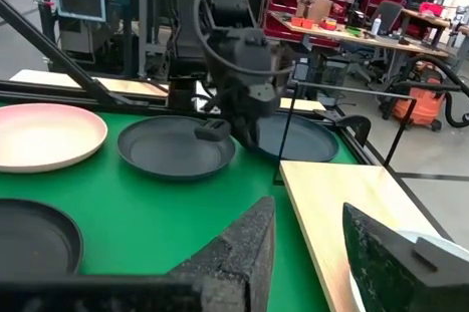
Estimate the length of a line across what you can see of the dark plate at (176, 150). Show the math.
Physical span ≈ 18.9 cm
Edges: (118, 148), (235, 148)
Span in the image = 235 − 118 = 117 px
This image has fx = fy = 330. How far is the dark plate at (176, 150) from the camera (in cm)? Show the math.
Distance = focal length × physical span / span in the image = 330 × 18.9 / 117 = 53.3 cm
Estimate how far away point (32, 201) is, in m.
0.367
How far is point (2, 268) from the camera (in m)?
0.317
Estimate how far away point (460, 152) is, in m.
2.870
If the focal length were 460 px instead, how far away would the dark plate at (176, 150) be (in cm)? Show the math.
Distance = focal length × physical span / span in the image = 460 × 18.9 / 117 = 74.3 cm
